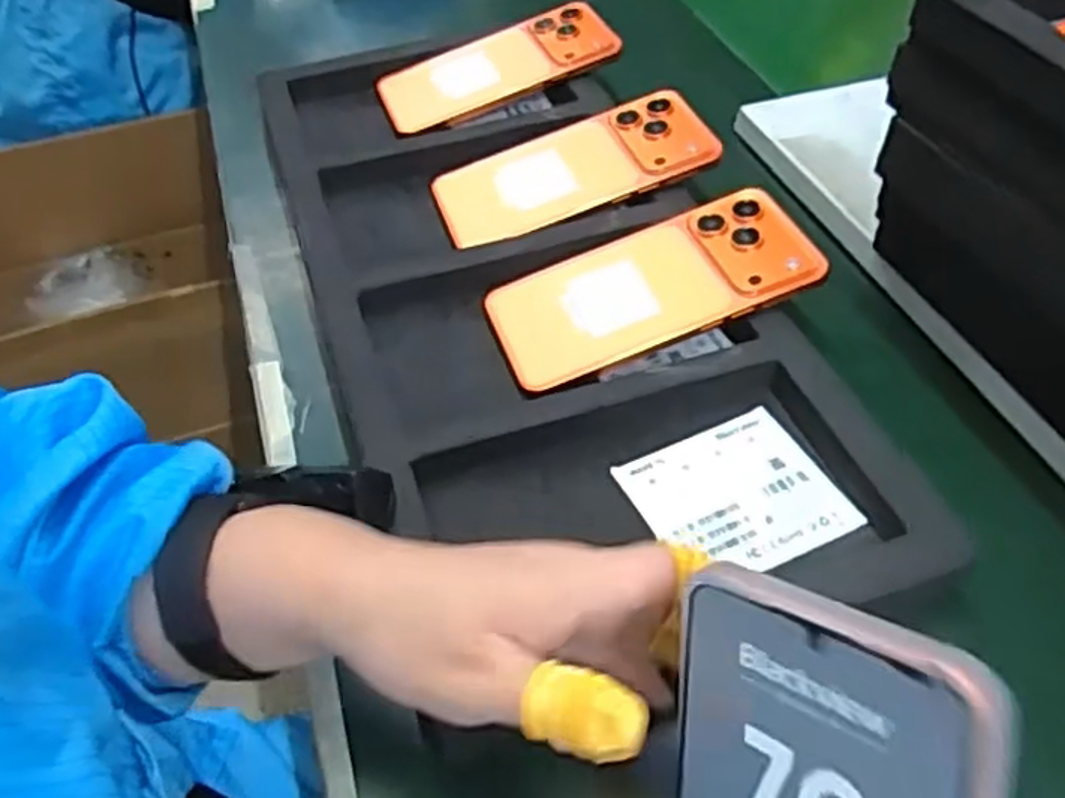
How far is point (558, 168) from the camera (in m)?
0.537
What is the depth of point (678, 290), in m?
0.465
